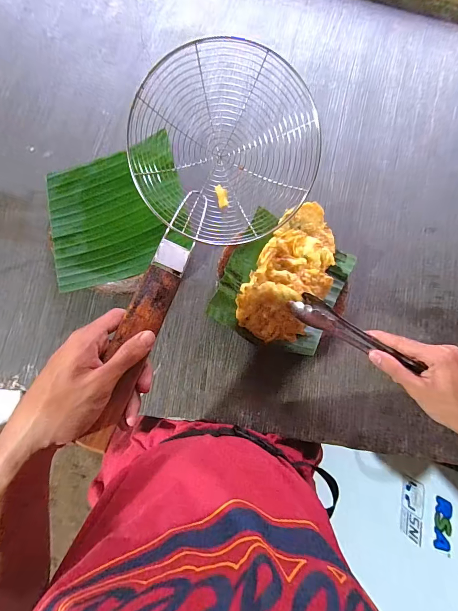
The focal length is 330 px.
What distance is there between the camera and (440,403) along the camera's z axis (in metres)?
0.36

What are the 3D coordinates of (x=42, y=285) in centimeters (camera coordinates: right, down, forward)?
(-26.3, -2.9, 45.5)

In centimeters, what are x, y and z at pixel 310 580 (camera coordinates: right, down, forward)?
(5.5, 18.9, 23.5)

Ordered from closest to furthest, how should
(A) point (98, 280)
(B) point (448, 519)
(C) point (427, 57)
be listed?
(A) point (98, 280) → (C) point (427, 57) → (B) point (448, 519)

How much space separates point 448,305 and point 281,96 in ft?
1.33

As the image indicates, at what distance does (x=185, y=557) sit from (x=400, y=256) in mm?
489

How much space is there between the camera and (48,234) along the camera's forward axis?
0.45 meters

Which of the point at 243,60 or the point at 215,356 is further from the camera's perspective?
the point at 215,356

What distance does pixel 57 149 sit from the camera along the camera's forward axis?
1.628ft

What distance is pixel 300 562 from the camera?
248 mm

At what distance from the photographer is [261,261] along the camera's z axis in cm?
45.8

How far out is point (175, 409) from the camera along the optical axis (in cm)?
45.6

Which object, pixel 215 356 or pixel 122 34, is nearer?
pixel 215 356

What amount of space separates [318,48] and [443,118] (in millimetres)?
250

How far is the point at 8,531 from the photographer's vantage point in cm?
26.4

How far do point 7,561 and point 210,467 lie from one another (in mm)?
180

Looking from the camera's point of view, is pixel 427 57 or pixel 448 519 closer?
pixel 427 57

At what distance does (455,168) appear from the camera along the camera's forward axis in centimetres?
55.8

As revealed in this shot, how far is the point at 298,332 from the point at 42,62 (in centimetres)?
58.0

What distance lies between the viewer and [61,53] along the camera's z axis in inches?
19.89

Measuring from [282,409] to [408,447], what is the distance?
0.19 metres

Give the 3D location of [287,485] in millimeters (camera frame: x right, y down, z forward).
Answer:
(64, 198, 372)

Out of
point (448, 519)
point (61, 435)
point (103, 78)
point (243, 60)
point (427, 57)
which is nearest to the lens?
point (61, 435)
